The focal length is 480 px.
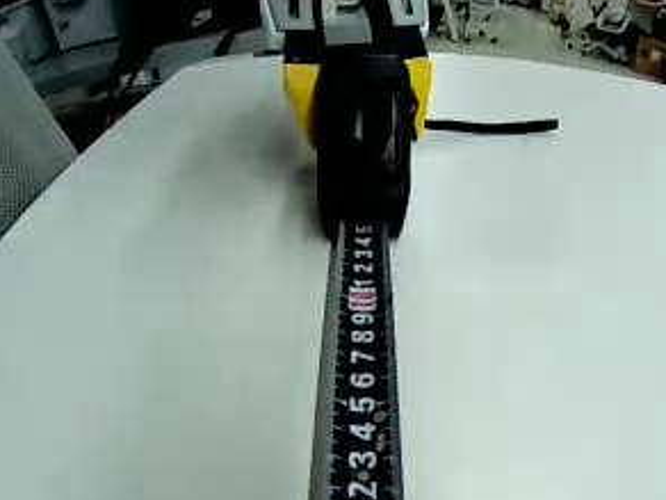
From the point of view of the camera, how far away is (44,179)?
34.7cm

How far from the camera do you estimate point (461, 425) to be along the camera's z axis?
14.8cm

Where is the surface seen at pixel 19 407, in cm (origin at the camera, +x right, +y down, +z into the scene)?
(-13.0, 5.9, 15.9)

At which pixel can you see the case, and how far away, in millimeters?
(359, 144), 207 millimeters

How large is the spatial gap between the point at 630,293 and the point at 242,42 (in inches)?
39.76

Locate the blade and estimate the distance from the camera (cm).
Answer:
(359, 416), 14.1 cm

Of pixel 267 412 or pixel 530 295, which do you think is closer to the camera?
pixel 267 412

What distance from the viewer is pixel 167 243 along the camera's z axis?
244mm

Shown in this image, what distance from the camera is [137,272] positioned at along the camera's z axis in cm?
22.6

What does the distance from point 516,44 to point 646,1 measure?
1551 mm

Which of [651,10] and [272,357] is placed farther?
[651,10]

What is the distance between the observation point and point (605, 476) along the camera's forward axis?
12.6 cm

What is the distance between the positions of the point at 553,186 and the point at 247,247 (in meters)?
0.189

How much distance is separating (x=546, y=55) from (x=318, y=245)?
426.1 centimetres

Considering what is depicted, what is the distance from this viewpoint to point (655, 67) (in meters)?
3.581

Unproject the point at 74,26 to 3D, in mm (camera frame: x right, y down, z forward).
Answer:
(-808, -714, 1232)

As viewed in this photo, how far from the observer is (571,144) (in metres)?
0.335

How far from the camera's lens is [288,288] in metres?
0.210

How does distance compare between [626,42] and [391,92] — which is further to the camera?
[626,42]
